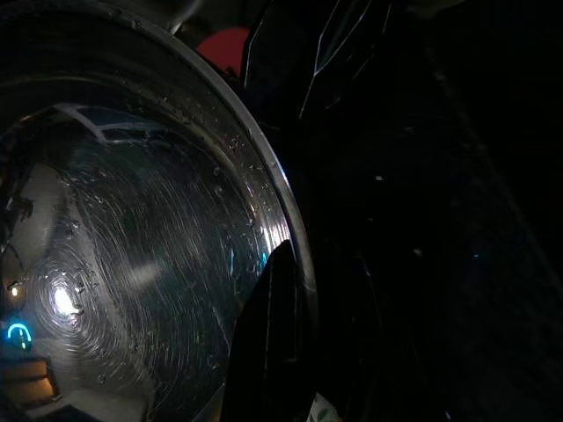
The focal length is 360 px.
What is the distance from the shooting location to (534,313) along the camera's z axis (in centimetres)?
16.2

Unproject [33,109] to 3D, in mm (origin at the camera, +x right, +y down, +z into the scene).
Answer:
(-92, -36, 135)

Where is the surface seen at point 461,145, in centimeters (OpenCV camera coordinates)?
(9.8, -3.2, 19.2)

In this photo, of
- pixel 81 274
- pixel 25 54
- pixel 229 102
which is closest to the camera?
pixel 229 102

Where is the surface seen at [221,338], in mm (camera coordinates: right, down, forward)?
(-20, 46, 124)

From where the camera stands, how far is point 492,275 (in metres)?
0.175

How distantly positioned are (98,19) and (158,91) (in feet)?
0.086

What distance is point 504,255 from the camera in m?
0.173

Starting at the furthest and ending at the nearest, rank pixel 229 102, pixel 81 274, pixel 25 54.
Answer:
pixel 81 274 > pixel 25 54 > pixel 229 102

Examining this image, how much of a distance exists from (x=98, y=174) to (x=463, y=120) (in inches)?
7.09

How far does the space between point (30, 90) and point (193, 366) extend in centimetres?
11.5

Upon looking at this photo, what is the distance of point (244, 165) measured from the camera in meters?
0.110

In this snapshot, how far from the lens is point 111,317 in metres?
0.142

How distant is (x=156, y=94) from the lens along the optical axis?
0.382 feet

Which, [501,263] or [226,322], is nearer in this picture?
[226,322]

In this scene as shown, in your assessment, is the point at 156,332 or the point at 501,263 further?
the point at 501,263

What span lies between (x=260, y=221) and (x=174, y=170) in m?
0.039

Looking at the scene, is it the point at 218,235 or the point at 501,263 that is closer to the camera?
the point at 218,235

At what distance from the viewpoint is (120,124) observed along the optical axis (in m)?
0.130

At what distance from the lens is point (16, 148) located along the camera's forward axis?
143mm

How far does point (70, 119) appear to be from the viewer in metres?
0.134

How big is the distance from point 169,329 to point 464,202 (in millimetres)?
156
